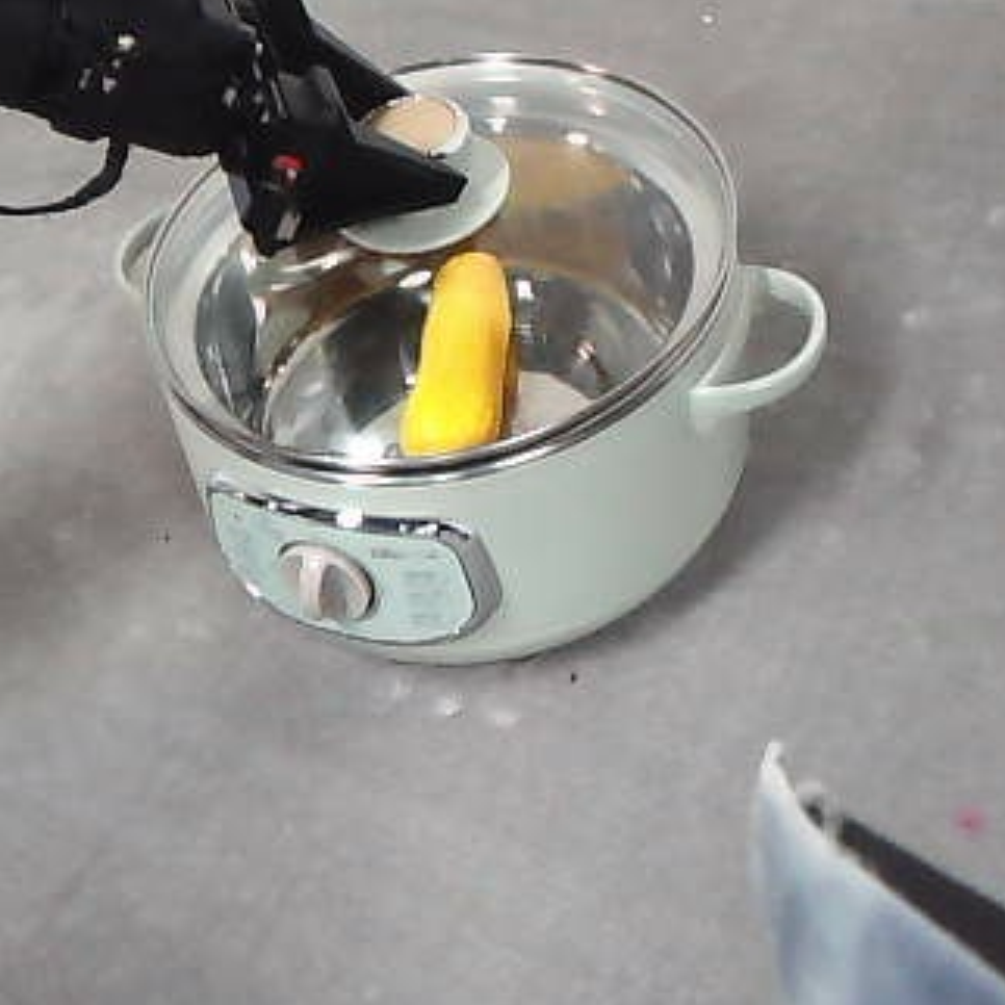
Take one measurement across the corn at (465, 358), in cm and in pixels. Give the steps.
Actual size ≈ 4.3 cm
Edge pixels: (424, 348), (515, 370)
Apparent size = √((515 - 424)² + (370 - 348)²) = 94 px
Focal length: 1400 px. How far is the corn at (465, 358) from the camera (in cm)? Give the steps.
Depth = focal length × actual size / apparent size = 1400 × 4.3 / 94 = 64.0 cm
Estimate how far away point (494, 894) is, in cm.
53.6
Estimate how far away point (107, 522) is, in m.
0.693
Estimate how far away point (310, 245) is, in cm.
63.2
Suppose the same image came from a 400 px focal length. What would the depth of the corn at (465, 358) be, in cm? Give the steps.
Depth = focal length × actual size / apparent size = 400 × 4.3 / 94 = 18.3 cm
